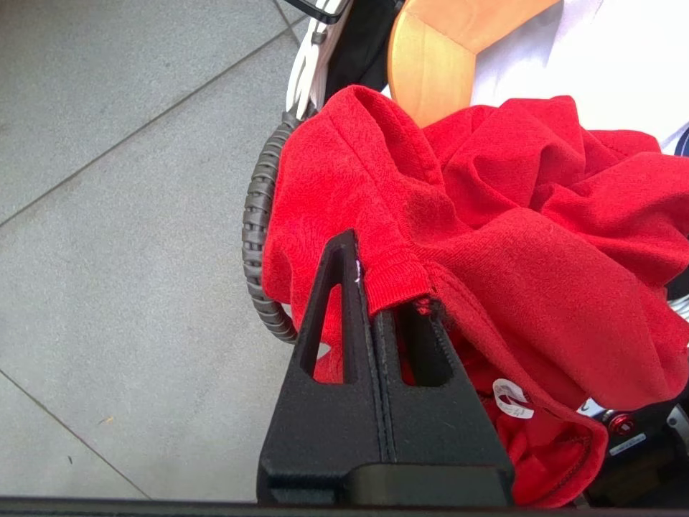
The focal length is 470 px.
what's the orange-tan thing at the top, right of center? It's a curved piece that looks like wood, possibly part of a hanger.
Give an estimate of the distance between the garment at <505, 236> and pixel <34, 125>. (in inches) Approx. 22.3 inches.
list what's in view red cloth, black gripper, woven basket rim, wooden piece, white fabric, grey tiled floor
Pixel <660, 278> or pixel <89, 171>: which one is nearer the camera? Pixel <660, 278>.
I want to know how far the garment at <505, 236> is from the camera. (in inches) Approx. 5.5 inches.
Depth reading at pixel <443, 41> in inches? Approx. 9.0 inches.
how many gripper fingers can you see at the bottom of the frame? two
